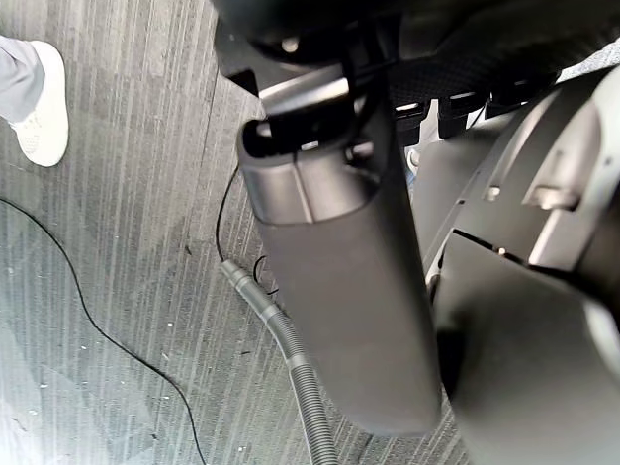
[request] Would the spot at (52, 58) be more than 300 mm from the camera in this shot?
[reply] Yes.
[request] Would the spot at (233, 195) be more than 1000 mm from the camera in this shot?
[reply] No.
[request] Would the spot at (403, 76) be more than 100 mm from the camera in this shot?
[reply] No.
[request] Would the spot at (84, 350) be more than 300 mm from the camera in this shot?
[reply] Yes.
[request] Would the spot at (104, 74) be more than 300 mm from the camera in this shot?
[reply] Yes.
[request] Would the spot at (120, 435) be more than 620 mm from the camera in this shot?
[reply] Yes.
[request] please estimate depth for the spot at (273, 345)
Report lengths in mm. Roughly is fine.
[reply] Approximately 717 mm.
